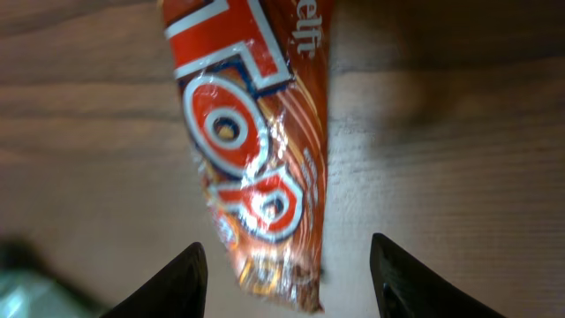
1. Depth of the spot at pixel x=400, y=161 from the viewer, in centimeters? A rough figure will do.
Looks like 11 cm.
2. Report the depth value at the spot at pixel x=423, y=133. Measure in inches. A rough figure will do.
Roughly 4 in from the viewpoint.
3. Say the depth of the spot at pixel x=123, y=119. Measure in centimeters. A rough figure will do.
The camera is 11 cm from the spot at pixel x=123, y=119.
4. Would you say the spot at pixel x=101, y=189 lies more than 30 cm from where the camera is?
Nope.
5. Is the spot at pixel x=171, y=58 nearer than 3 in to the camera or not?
Nope.
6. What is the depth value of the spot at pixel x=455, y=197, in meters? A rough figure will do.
0.11 m, roughly.
